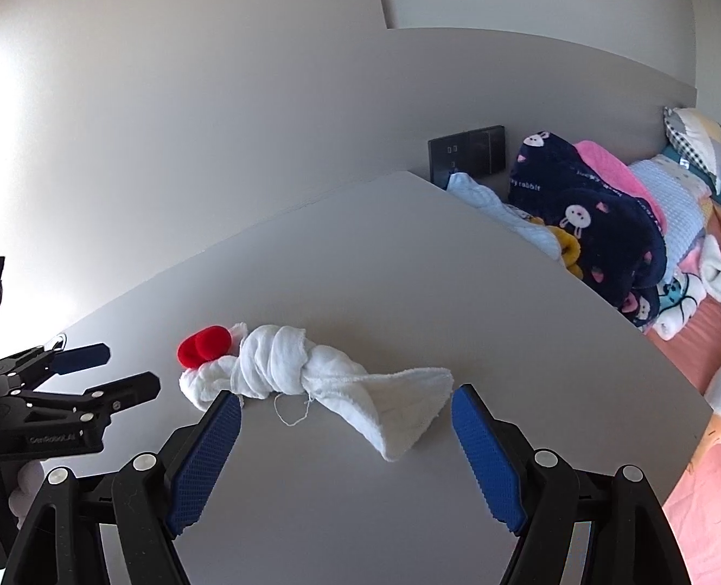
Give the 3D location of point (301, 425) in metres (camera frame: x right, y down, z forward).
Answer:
(-0.040, 0.093, 0.216)

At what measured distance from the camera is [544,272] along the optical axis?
28.7cm

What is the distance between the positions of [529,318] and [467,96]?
15.26 inches

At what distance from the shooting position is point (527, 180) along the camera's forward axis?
0.475m

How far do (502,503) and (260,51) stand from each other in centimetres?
42.4

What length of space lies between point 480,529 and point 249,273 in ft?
1.062

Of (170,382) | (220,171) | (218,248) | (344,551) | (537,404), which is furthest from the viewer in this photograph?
(218,248)

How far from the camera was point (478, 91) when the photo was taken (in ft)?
1.470

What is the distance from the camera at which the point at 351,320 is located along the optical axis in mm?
282

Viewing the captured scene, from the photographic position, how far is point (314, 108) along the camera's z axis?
36.7 cm

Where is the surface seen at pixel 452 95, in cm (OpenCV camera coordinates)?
(14.5, -30.4, 43.5)

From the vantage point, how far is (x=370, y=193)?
1.448 feet

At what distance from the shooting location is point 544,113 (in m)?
0.536

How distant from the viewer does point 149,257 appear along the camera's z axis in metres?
0.368

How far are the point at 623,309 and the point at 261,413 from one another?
48.1 centimetres

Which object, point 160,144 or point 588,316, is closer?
point 588,316

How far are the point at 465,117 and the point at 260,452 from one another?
1.754 feet

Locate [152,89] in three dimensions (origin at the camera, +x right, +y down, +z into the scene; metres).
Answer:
(-0.223, -0.226, 0.259)

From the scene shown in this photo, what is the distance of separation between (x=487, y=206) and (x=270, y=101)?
0.352 metres

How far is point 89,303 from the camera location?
348 millimetres

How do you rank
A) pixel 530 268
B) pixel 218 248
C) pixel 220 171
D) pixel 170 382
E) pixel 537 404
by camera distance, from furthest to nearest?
pixel 218 248, pixel 220 171, pixel 530 268, pixel 170 382, pixel 537 404

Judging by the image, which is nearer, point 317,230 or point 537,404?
point 537,404
